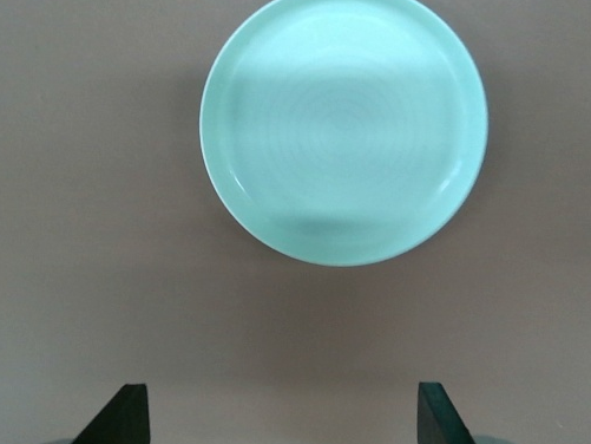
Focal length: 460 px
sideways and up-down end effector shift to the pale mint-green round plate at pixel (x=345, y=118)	right: 32 mm, up: 118 mm
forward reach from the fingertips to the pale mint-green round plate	155 mm
